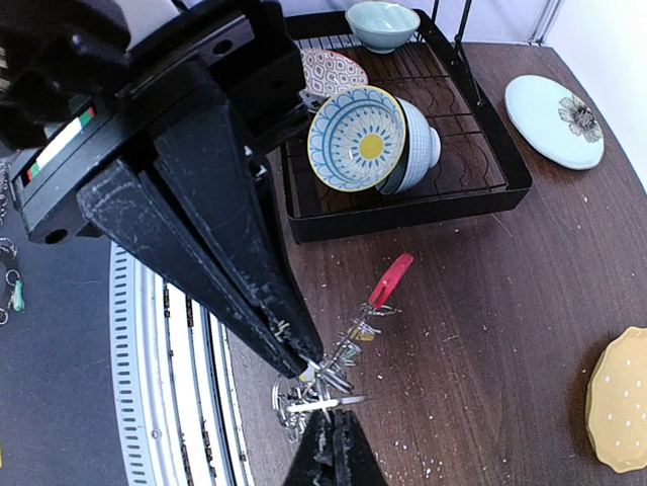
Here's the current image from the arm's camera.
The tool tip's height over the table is 26.2 cm.
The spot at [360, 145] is 3.2 cm above the table.
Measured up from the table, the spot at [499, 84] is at 0.0 cm.
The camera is 36.7 cm above the table.
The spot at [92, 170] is 30.8 cm above the table.
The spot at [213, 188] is 30.0 cm above the table.
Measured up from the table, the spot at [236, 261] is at 28.9 cm.
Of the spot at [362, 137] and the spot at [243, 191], the spot at [362, 137] is lower.
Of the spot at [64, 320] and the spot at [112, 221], the spot at [64, 320] is lower.
